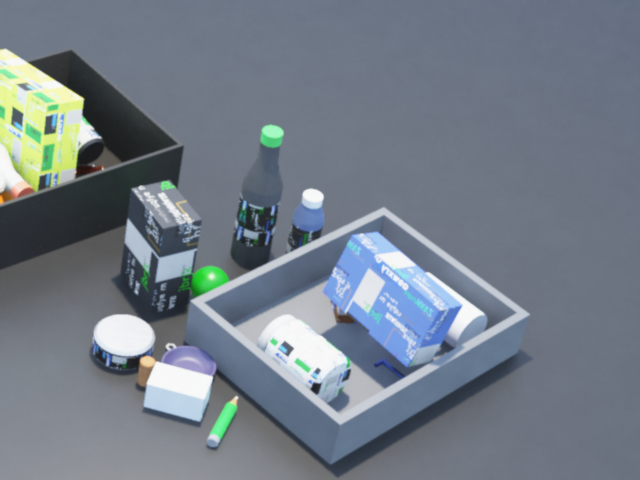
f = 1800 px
the cylinder at pixel (145, 370) to the bowl at pixel (190, 360) dist = 0.09 metres
the surface at (75, 42) or the box at pixel (178, 391) farther away = the surface at (75, 42)
spatial distance the box at pixel (178, 391) to the surface at (210, 182) = 0.54 metres
depth to the cylinder at pixel (145, 370) = 2.46 metres
the surface at (439, 363) / the surface at (446, 340) distance = 0.13 metres
the bowl at pixel (190, 360) depth = 2.53 metres
